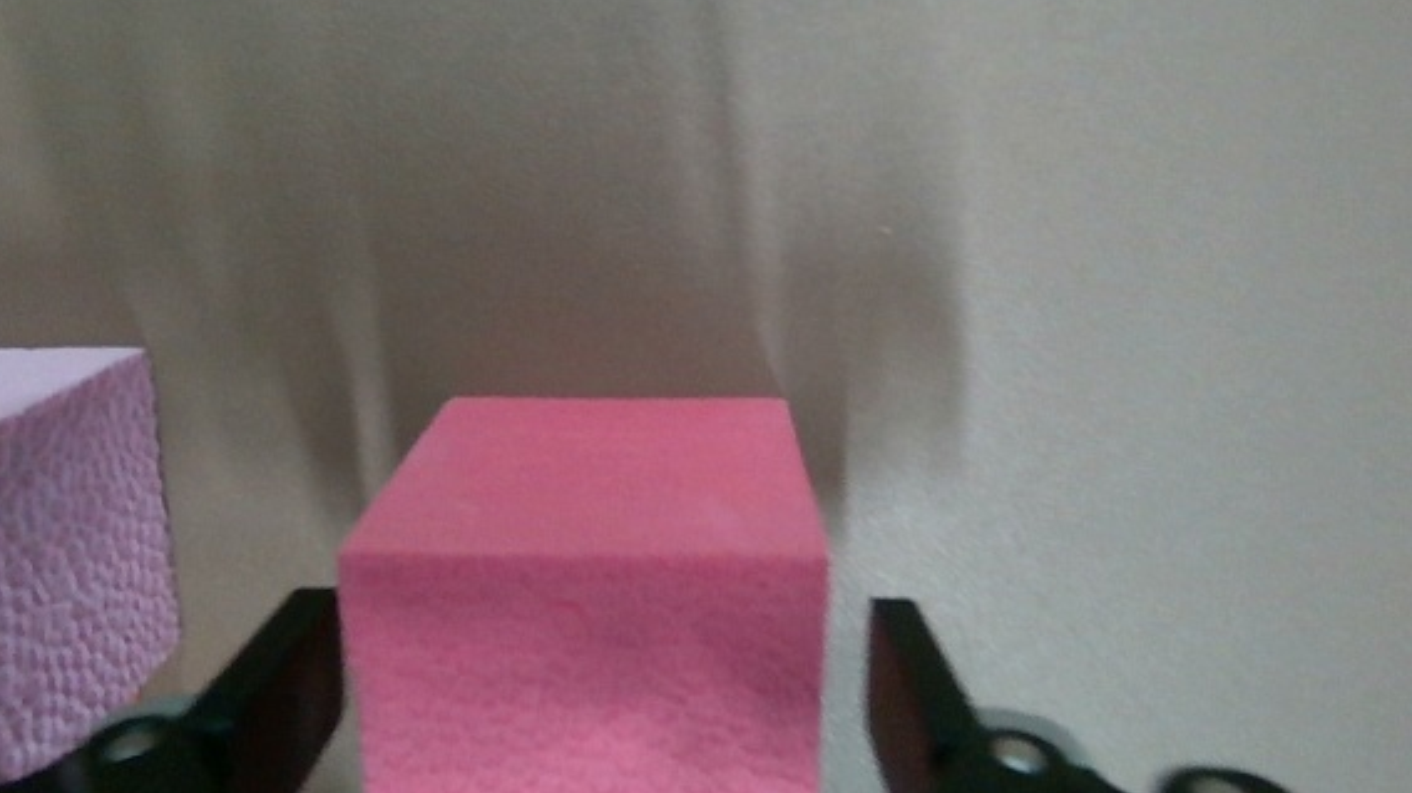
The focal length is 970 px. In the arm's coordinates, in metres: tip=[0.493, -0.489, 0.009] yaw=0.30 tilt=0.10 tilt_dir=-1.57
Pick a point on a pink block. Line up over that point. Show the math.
Pink block: pixel (587, 637)
Spot straight below the gripper: (606, 653)
Offset right in the image ≈ 0.003 m
Offset up in the image ≈ 0.028 m
Image right, in the arm's axes = (cos(yaw), sin(yaw)) = (cos(0.30), sin(0.30)) = (0.955, 0.296)
Image up, in the arm's axes = (-sin(yaw), cos(yaw)) = (-0.296, 0.955)
Move = offset right * image right + offset up * image up = 0.003 * (0.955, 0.296) + 0.028 * (-0.296, 0.955) = (-0.005, 0.028) m
New position = tip + move = (0.493, -0.489) + (-0.005, 0.028) = (0.488, -0.461) m
Distance to move = sqrt((-0.005)^2 + 0.028^2) = 0.028 m
Lined up before the move (within 0.02 m)? 0.028 >= 0.02, so no
